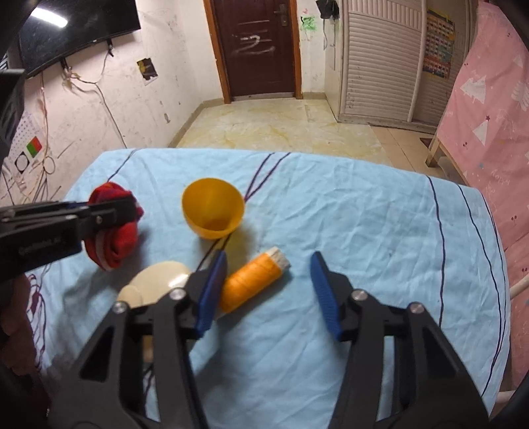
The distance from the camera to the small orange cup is 5.4 inches.
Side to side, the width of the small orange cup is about 1.6 inches.
